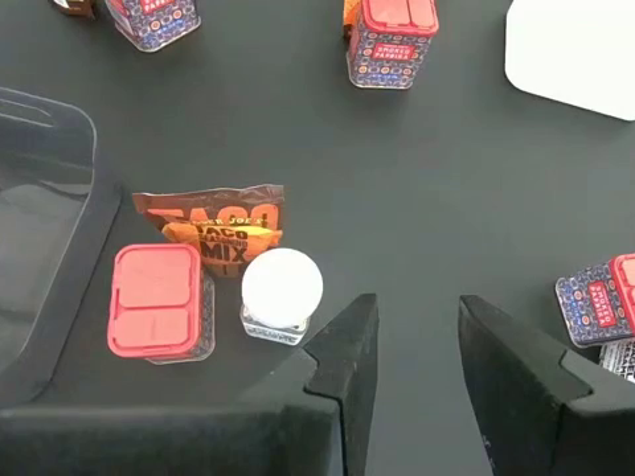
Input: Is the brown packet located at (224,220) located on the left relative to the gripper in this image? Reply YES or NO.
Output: YES
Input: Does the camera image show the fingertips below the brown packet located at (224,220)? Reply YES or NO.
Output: YES
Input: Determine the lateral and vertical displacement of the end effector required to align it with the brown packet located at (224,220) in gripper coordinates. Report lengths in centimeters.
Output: Left by 10.1 centimeters; down by 2.3 centimeters
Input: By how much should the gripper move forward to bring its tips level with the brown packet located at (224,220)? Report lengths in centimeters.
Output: About 14.6 centimeters
